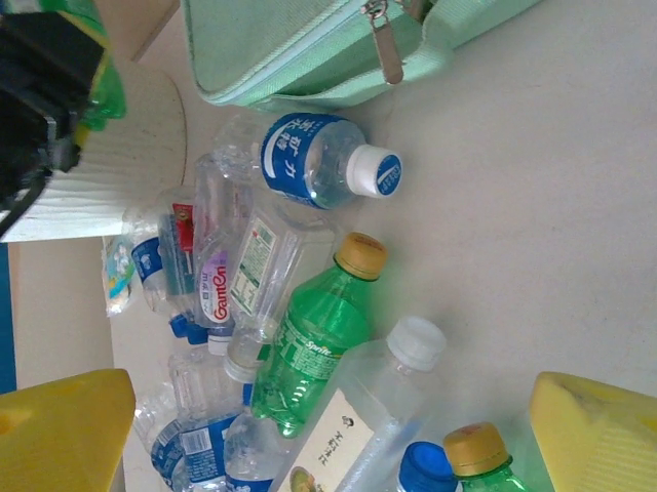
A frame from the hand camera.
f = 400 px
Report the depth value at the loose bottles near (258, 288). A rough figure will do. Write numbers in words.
twenty-nine centimetres
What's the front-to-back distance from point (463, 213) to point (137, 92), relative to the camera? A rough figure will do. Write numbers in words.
twenty centimetres
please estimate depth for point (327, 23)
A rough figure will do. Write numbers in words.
twenty centimetres
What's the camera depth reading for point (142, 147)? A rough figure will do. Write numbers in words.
forty-four centimetres
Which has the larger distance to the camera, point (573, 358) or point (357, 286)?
point (357, 286)
